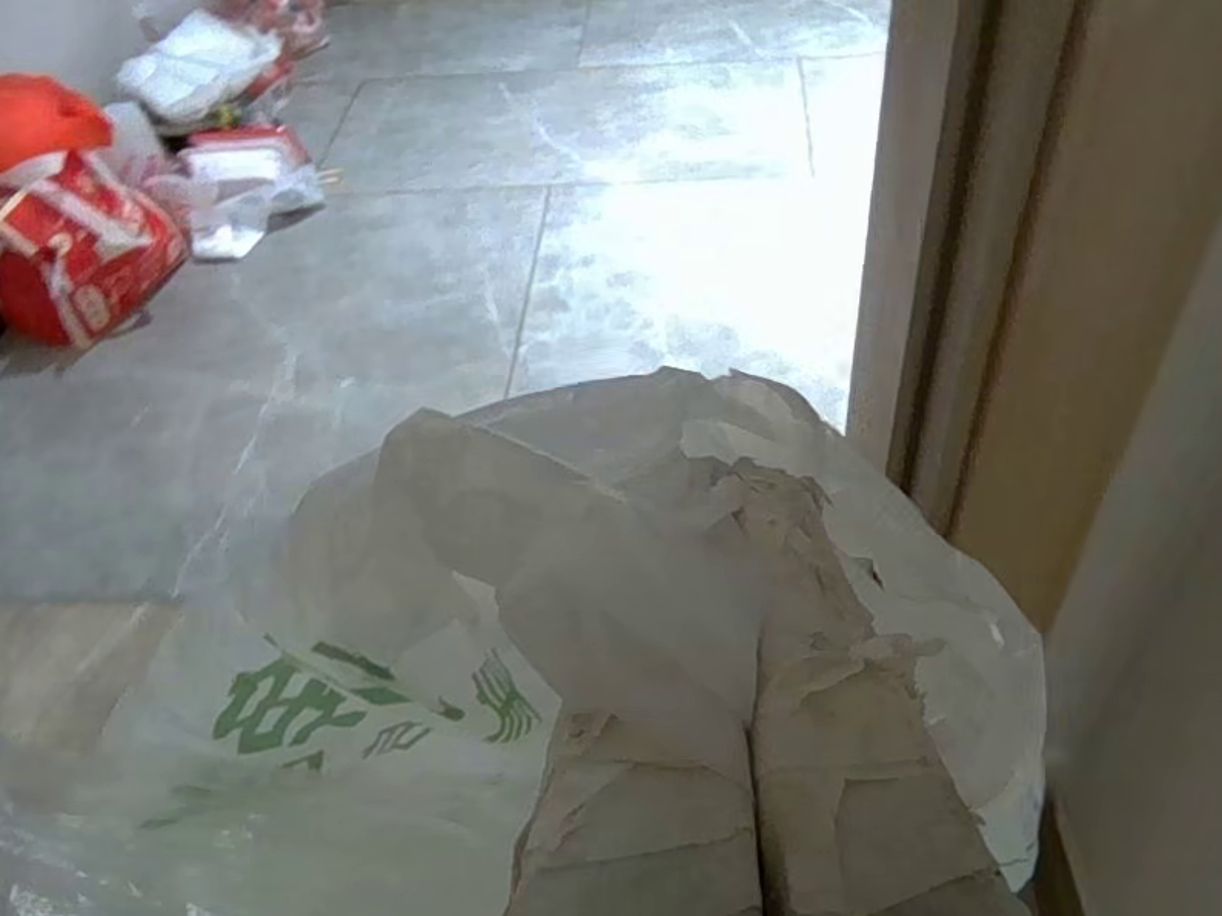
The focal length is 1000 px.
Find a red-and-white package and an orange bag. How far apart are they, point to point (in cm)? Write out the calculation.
Red-and-white package: at (91, 249), depth ≈ 130.4 cm
Orange bag: at (2, 119), depth ≈ 121.0 cm
Offset across the image ≈ 14.5 cm
Depth offset = 130.4 - 121.0 = 9.4 cm
Straight-line distance = √(offset across the image² + depth offset²) = √(14.5² + 9.4²) = 17.3 cm
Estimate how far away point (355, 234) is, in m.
1.526
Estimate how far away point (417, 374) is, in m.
1.294
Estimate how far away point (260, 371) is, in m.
1.325
